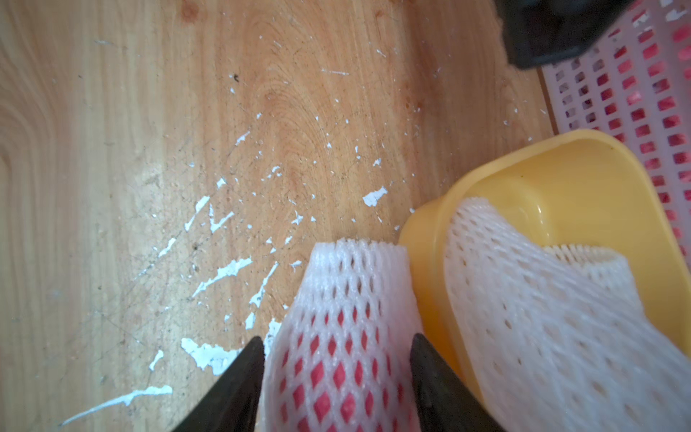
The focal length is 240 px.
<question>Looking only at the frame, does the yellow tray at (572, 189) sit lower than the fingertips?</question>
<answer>No</answer>
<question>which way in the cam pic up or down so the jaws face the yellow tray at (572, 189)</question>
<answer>Up</answer>
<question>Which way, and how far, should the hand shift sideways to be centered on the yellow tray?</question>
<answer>172 mm to the right</answer>
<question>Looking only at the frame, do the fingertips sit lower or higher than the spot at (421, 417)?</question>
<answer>Higher</answer>
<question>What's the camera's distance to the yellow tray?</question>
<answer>179 mm</answer>
